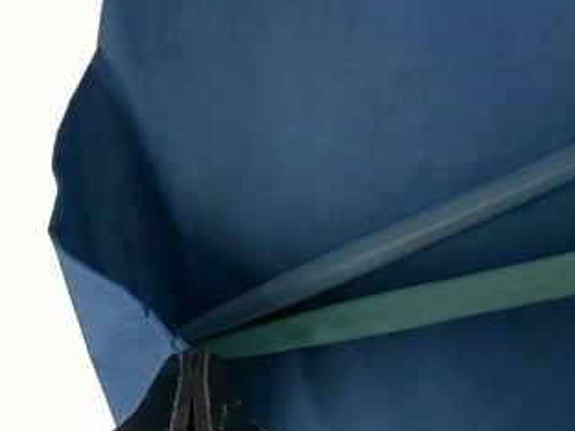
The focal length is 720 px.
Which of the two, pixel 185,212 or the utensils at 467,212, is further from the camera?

Pixel 185,212 sits farther back.

